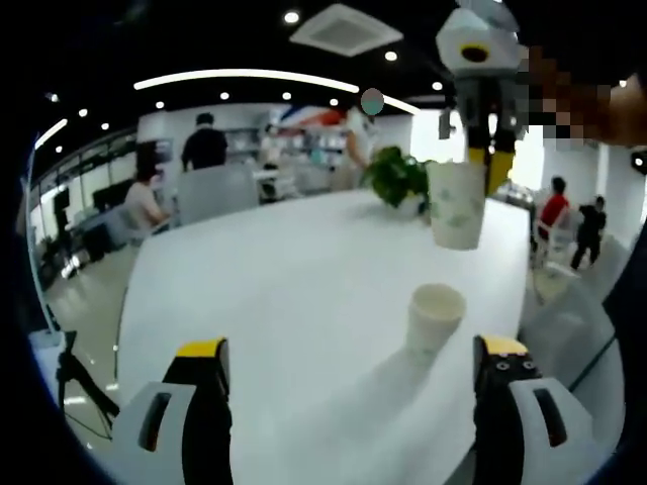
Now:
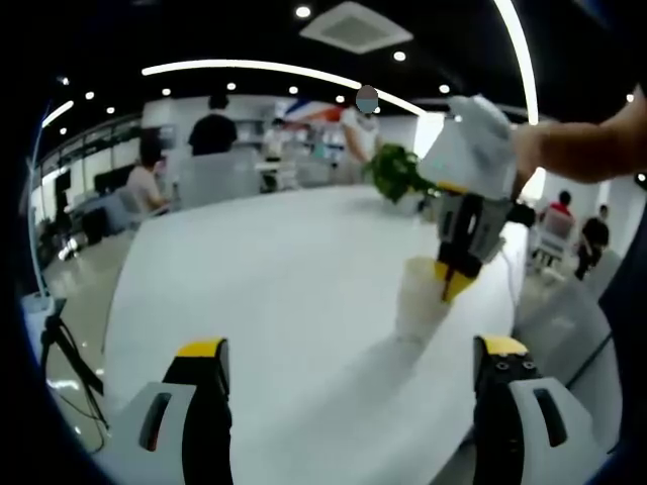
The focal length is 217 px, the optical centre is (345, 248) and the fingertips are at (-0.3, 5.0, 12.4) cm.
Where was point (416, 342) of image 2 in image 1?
[428, 353]
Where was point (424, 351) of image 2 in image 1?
[434, 360]
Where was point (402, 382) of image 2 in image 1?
[414, 395]
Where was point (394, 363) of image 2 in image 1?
[406, 376]
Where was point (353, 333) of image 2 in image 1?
[363, 348]
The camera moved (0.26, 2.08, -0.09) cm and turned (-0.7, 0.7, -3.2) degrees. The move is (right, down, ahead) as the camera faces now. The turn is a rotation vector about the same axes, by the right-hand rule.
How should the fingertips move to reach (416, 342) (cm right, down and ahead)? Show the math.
In image 1: (428, 353)
Lens distortion: too large to triangulate
Estimated depth ≈ 28.2 cm
Right of the camera ≈ 10.2 cm
Down from the camera ≈ 13.6 cm
From the fingertips = (right, down, depth) - fingertips = (10.2, 13.6, 28.2) - (-0.3, 5.0, 12.4) = (10.5, 8.6, 15.8) cm
Between the fingers? no
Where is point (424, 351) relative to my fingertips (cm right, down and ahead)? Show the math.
In image 1: (434, 360)
Lens distortion: too large to triangulate
Estimated depth ≈ 28.2 cm
Right of the camera ≈ 11.7 cm
Down from the camera ≈ 15.3 cm
From the fingertips = (right, down, depth) - fingertips = (11.7, 15.3, 28.2) - (-0.3, 5.0, 12.4) = (12.0, 10.3, 15.8) cm
Between the fingers? no
